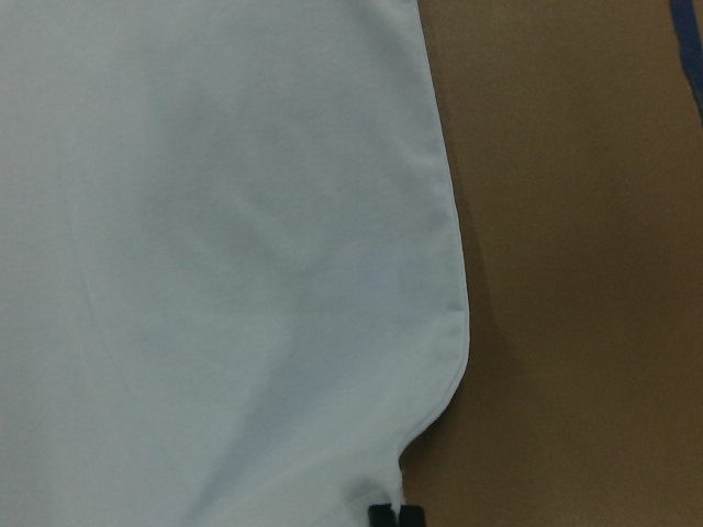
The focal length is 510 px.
Now find how far the surface at (363, 179) is from the surface at (310, 352). Round it. 9 cm
Now find how far the surface at (473, 401) is from the surface at (182, 91). Round it. 21 cm
Now find how far the surface at (235, 313) is from the surface at (434, 23). Round it. 17 cm
is the surface at (363, 179) further away than 60 cm from cam No
Compute the depth of the surface at (182, 91) in camera coordinates. Round it. 26 cm
